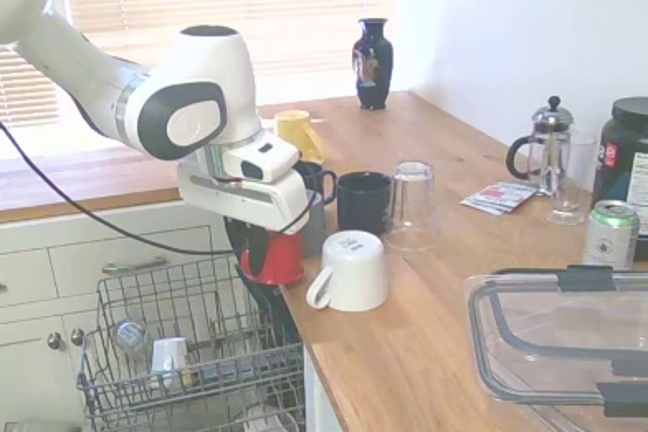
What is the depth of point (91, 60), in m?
0.751
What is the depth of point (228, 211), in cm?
86.8
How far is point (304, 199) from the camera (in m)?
0.815
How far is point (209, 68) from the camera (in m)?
0.730
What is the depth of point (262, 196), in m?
0.818
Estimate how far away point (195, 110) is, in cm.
71.2
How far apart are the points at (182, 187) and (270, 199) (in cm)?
15.6
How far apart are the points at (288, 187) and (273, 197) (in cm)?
2.5
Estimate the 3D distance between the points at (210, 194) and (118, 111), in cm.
19.7
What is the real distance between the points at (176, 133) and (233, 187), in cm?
15.7
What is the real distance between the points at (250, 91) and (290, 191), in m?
0.129
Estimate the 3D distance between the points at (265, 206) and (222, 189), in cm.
7.1
